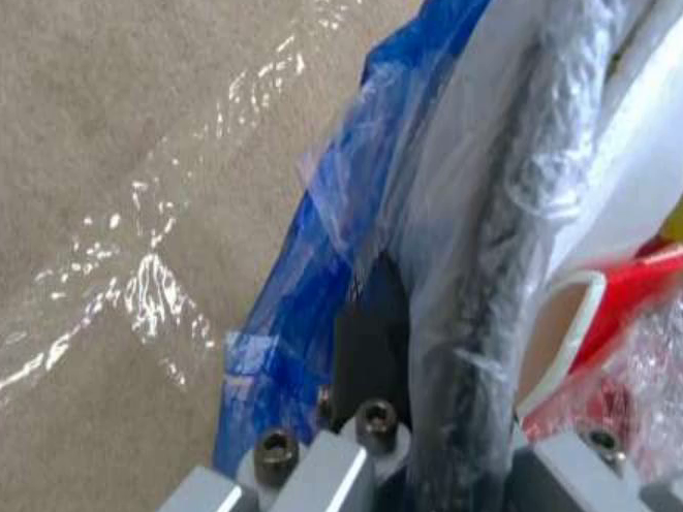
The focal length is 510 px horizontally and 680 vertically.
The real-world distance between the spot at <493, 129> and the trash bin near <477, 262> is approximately 0.7 inches.
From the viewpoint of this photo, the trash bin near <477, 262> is 3.3 inches away.
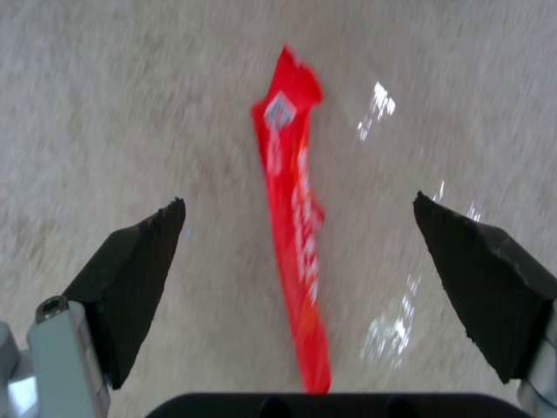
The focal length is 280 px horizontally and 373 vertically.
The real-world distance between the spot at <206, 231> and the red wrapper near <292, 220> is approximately 3.2 inches.
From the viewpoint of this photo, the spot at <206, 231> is 10.1 inches away.
